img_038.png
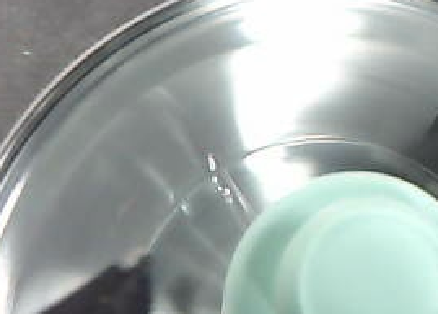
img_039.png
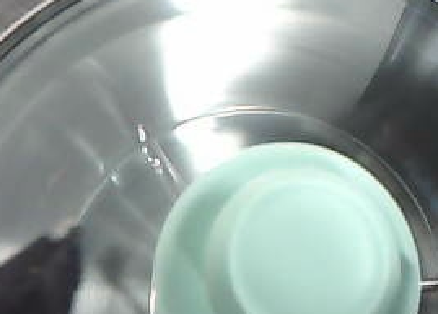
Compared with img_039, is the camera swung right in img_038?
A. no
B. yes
A
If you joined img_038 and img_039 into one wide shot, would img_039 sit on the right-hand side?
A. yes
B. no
A
